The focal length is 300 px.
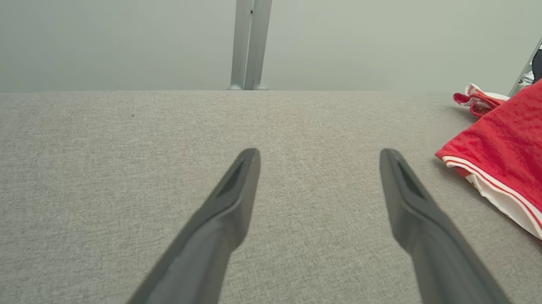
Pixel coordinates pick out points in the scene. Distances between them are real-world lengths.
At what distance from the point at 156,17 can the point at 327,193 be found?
1.711 feet

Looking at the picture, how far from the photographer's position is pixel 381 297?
18.6 centimetres

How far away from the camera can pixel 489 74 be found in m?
0.993

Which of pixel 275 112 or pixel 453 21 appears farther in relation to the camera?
pixel 453 21

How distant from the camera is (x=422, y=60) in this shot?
2.825 feet

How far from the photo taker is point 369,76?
83.4 centimetres

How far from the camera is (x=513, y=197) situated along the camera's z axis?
0.257 meters

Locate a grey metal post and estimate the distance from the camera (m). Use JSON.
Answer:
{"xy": [260, 8], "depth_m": 0.641}

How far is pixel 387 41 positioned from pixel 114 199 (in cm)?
78.3

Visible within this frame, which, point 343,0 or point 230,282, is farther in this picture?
point 343,0

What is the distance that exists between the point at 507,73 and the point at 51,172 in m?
1.360

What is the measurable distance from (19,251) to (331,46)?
0.716 m

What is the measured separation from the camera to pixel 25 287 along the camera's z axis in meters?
0.168

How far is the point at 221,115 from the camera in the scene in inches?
13.46

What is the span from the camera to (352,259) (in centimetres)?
20.5

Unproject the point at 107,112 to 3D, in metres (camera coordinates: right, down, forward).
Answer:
(-0.163, -0.041, 0.318)

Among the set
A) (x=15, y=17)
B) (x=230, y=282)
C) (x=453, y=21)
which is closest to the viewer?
(x=230, y=282)

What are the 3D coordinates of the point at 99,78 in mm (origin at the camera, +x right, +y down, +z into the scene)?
(-337, -148, 624)
